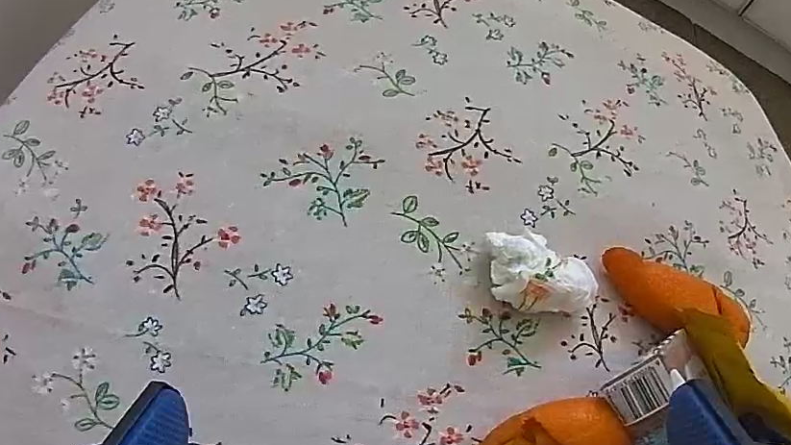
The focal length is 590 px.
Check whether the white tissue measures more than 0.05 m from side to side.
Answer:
no
